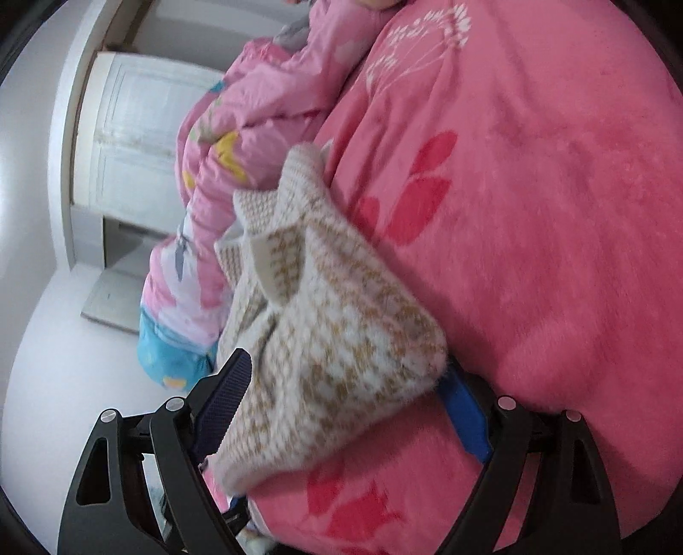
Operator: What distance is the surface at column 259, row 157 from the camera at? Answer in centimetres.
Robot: 43
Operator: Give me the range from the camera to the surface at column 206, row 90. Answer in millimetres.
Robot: 1525
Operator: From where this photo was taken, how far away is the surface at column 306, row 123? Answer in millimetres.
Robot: 405
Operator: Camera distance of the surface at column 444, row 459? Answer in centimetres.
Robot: 8
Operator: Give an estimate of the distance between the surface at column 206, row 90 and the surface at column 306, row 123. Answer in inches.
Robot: 79
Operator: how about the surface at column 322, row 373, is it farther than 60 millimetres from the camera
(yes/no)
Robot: Yes
